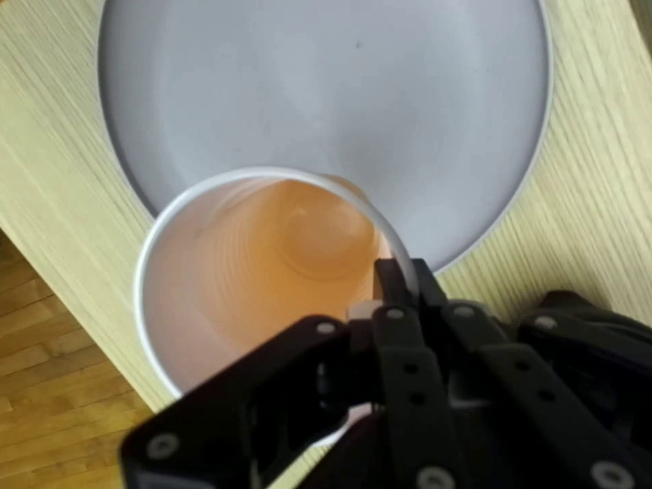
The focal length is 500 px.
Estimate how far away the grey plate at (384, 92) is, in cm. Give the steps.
Physical size ≈ 26.6 cm
Edges: (109, 135), (542, 135)
Size in the image = 542 − 109 = 433 px
Distance = focal length × physical size / size in the image = 500 × 26.6 / 433 = 30.7 cm
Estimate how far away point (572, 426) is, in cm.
8.2
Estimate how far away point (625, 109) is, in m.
0.275
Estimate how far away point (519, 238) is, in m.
0.314
